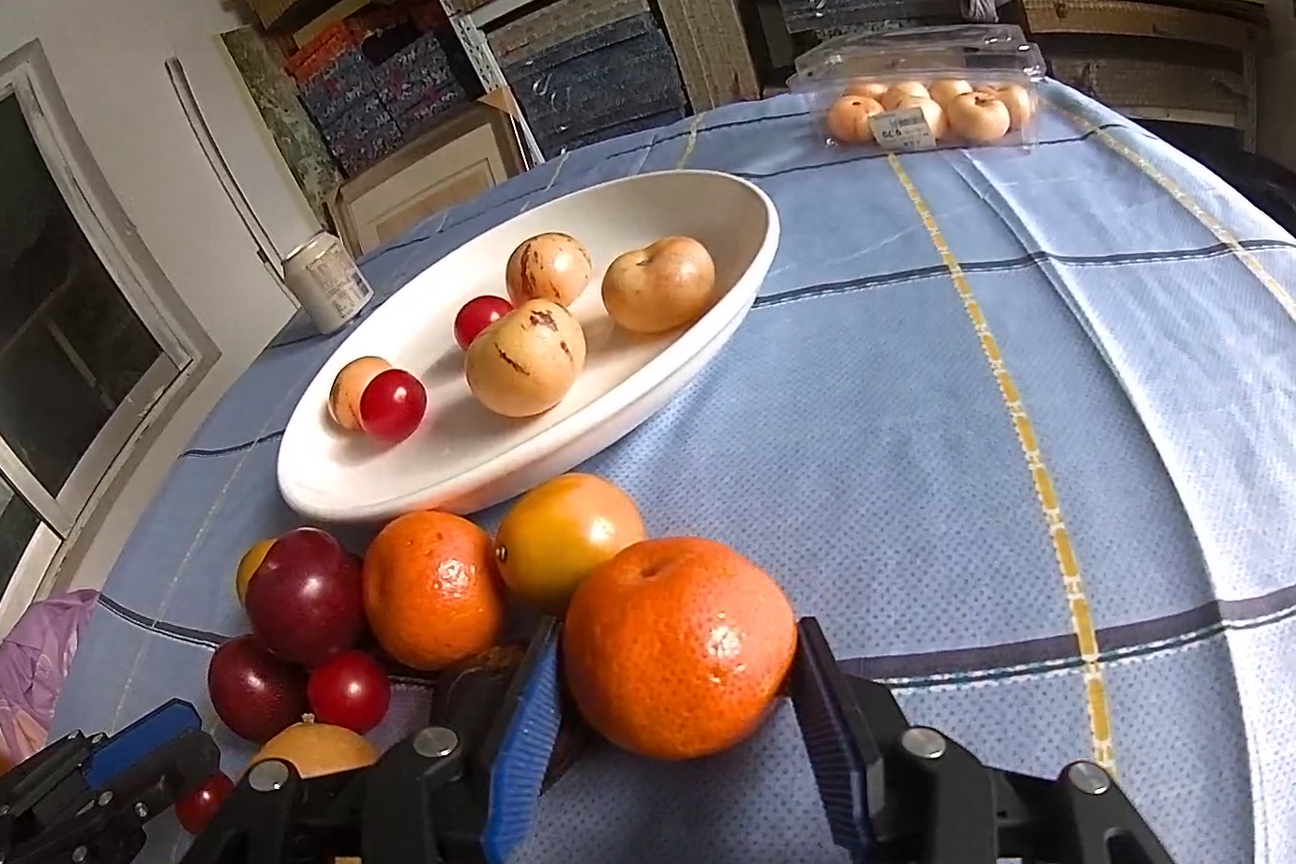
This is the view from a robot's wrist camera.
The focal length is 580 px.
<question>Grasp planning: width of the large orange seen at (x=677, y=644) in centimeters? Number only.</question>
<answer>4.5</answer>
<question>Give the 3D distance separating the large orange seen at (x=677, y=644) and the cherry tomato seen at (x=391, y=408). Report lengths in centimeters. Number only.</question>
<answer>18.9</answer>
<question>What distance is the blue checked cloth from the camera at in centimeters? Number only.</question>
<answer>13.3</answer>
